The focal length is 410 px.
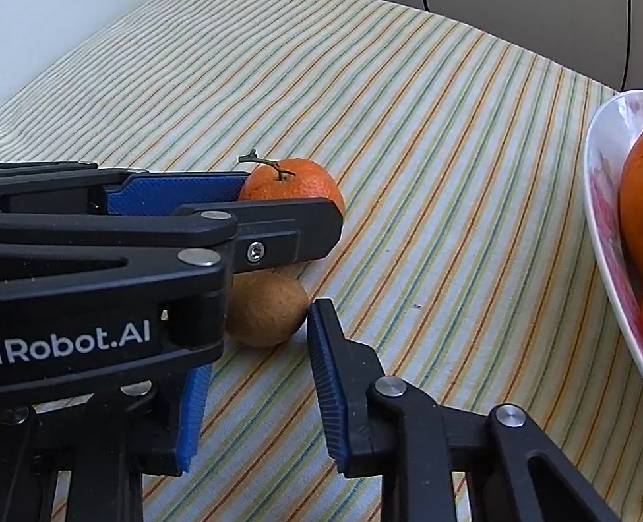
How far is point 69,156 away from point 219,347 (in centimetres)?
18.3

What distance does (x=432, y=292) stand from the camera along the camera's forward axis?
13.8 centimetres

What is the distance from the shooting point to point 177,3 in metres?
0.273

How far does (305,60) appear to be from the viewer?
210 mm

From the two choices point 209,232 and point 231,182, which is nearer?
point 209,232

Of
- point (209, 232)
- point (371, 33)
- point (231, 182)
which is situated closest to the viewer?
point (209, 232)

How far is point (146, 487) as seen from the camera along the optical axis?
104 millimetres

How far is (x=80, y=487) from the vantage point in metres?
0.049

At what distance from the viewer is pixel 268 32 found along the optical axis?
229mm

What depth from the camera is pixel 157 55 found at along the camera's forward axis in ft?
0.756

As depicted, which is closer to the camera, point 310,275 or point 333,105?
point 310,275

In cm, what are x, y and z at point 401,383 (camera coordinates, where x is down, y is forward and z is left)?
(2.6, 8.4, -1.8)

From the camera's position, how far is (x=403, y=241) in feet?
0.488

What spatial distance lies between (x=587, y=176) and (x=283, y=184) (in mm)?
106

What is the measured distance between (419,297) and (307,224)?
0.051m

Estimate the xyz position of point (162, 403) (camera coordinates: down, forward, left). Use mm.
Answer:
(30, 75, 31)

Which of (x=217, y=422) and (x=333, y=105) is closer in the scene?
(x=217, y=422)

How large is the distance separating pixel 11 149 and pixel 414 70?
0.821ft

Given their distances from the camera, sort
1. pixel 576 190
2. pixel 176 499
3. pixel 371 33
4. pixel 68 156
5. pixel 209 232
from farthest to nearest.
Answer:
1. pixel 371 33
2. pixel 68 156
3. pixel 576 190
4. pixel 176 499
5. pixel 209 232

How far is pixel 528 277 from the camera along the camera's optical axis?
13.7 cm

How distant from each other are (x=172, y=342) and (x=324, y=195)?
8.3 centimetres

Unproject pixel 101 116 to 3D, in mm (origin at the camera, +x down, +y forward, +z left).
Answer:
(-83, 201, 128)

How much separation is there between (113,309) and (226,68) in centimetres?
20.3
